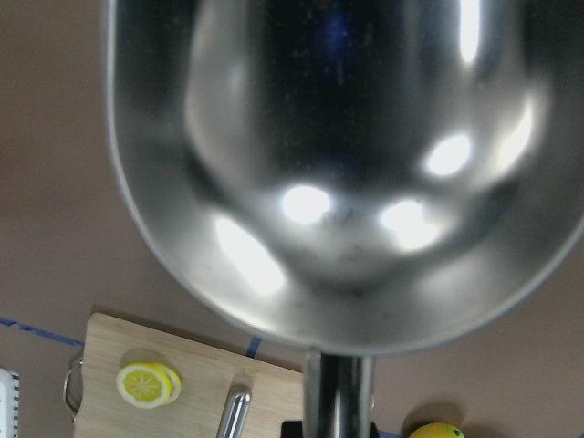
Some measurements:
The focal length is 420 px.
Input: What is the depth value of the spot at (x=186, y=37), in inches? Tell me briefly.
Output: Around 3.8 inches.
Input: What is the depth value of the spot at (x=362, y=69), in inches? Tell me briefly.
Output: Around 4.0 inches.
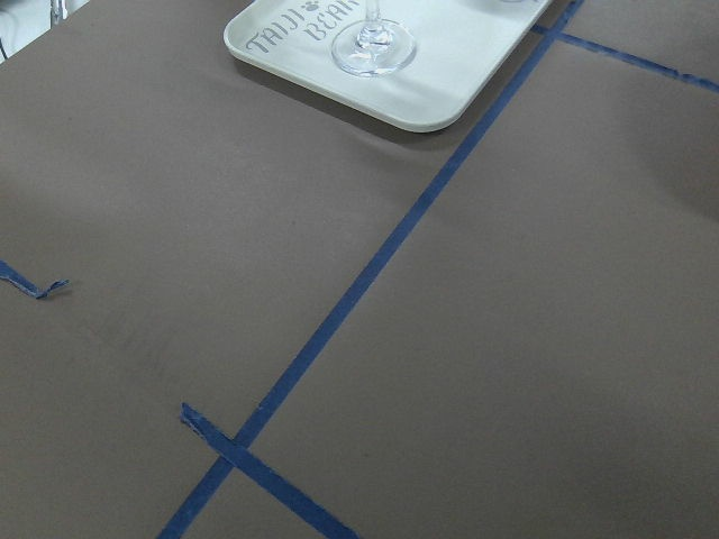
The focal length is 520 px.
Input: What is the depth value of the spot at (x=393, y=26), in inches? Tell me briefly.
Output: Around 17.5 inches.
Input: What is the depth value of the spot at (x=364, y=384), in inches? Tell me briefly.
Output: Around 11.4 inches.
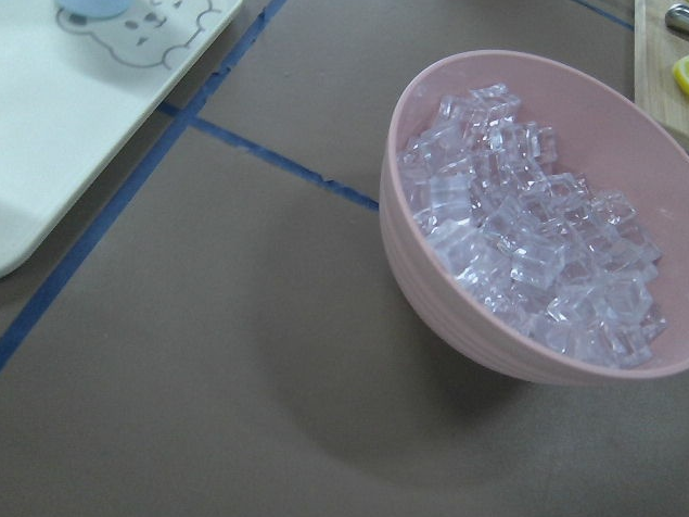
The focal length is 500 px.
Input: What is the depth value of the spot at (x=637, y=137), in inches? Tell me briefly.
Output: Around 13.2 inches.
Input: What is the depth value of the spot at (x=339, y=280), in inches? Tell me briefly.
Output: Around 12.3 inches.
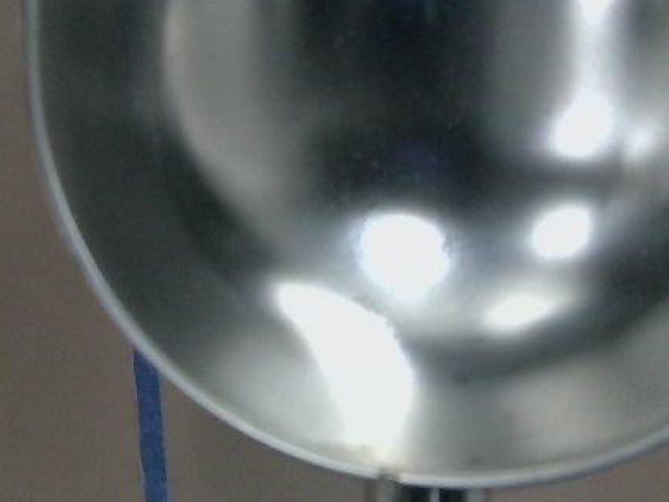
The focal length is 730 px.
Input: What is the depth value of the spot at (x=512, y=110), in inches? Tell me briefly.
Output: Around 4.7 inches.
Input: What is the depth value of the spot at (x=221, y=320), in inches? Tell me briefly.
Output: Around 4.5 inches.
